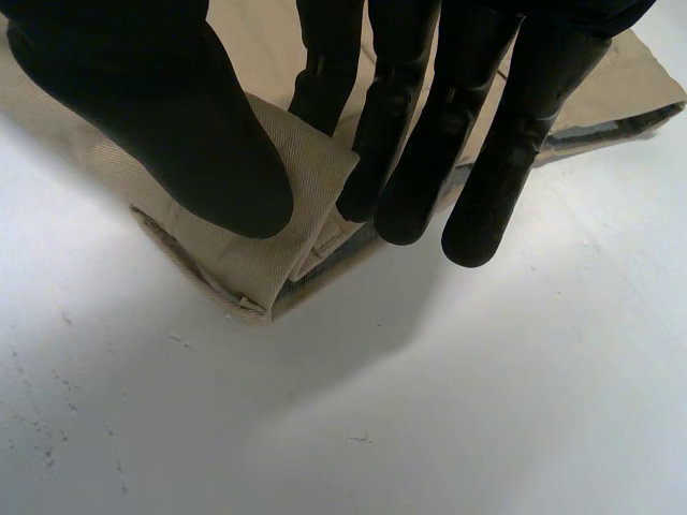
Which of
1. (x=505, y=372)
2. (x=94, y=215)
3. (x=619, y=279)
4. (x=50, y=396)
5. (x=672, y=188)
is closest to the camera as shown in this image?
(x=50, y=396)

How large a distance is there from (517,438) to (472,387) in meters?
0.024

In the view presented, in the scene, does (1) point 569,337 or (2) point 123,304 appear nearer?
(2) point 123,304

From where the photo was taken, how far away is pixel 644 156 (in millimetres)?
279

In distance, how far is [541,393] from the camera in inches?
6.44

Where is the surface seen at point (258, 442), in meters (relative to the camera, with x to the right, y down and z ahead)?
(-0.024, 0.054, 0.121)

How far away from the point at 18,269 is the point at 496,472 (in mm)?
164

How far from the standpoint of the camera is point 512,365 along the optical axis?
165 millimetres

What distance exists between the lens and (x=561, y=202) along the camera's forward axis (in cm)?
22.3

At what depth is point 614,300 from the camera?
0.202 meters

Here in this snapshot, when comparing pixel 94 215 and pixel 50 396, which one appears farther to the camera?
pixel 94 215

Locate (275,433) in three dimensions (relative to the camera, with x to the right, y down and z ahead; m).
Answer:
(-0.019, 0.053, 0.124)

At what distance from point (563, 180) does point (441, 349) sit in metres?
0.137

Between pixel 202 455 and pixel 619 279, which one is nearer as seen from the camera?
pixel 202 455

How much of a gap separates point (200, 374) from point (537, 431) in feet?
0.400

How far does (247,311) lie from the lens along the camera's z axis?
135 mm

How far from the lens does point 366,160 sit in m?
0.141

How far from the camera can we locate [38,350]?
115 millimetres

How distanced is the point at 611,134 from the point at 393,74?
0.708 ft

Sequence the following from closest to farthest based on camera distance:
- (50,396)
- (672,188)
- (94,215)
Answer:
1. (50,396)
2. (94,215)
3. (672,188)

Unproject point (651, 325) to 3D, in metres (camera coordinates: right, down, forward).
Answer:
(0.151, 0.035, 0.203)

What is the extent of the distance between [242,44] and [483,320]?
16.5cm

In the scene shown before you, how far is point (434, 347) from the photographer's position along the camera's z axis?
0.511ft
